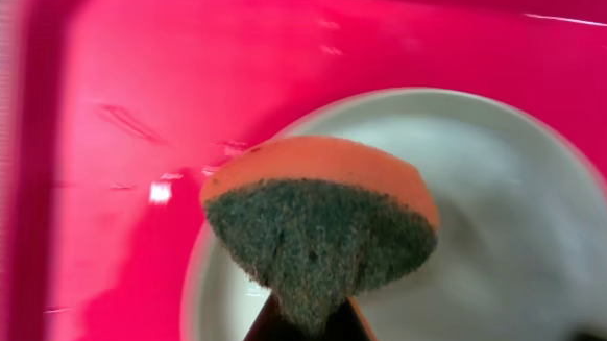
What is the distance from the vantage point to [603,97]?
15.6cm

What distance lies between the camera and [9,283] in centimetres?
14.0

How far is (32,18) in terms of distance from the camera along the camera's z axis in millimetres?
145

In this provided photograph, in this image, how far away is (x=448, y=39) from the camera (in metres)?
0.15

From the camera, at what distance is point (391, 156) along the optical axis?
0.15 metres

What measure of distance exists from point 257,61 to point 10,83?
0.10 metres

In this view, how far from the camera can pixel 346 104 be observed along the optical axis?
147 mm

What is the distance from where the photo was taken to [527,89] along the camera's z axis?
0.507 ft

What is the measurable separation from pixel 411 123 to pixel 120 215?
0.435ft

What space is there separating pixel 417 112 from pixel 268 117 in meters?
0.07

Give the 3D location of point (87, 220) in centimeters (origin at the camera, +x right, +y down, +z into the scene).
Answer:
(-9.3, 2.2, 14.6)

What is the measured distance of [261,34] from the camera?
0.15 metres

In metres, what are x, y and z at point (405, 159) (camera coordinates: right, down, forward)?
(0.045, -0.005, 0.150)

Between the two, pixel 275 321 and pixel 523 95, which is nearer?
pixel 275 321

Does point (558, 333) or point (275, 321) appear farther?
point (558, 333)

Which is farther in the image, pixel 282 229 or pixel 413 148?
pixel 413 148

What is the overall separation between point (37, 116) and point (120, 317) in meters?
0.09

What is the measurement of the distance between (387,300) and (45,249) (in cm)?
15.0

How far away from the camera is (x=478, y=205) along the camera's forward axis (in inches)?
5.90

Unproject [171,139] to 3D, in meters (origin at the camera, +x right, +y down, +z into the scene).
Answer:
(-0.057, -0.013, 0.147)

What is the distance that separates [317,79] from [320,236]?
9.6cm
